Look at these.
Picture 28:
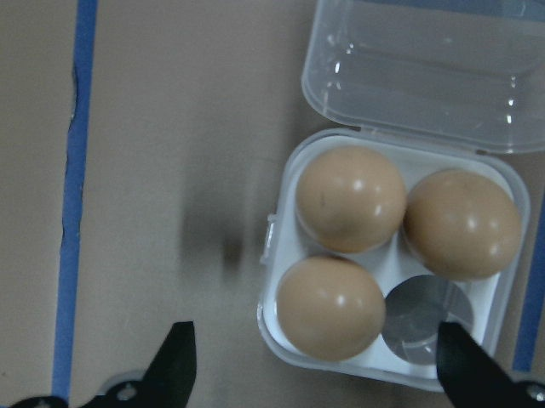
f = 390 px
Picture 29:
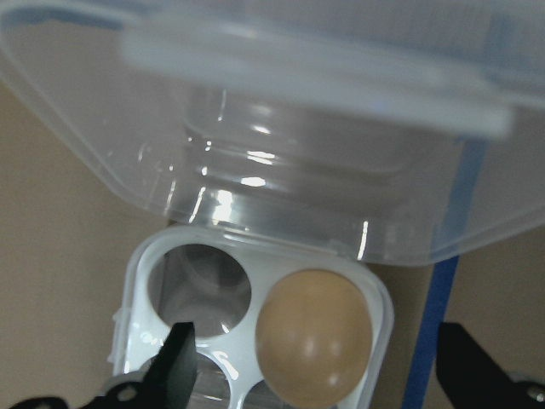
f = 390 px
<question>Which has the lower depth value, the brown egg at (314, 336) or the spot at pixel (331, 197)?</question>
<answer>The brown egg at (314, 336).</answer>
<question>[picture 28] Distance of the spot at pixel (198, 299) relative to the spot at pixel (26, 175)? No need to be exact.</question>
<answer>11 centimetres.</answer>
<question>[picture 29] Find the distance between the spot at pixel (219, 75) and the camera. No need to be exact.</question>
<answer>17 centimetres.</answer>
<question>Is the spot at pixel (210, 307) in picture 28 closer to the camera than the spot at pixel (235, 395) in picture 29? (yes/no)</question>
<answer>No.</answer>
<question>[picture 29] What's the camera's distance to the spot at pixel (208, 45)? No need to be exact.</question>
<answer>17 centimetres.</answer>
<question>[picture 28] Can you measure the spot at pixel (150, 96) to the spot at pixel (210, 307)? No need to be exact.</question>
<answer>11 centimetres.</answer>
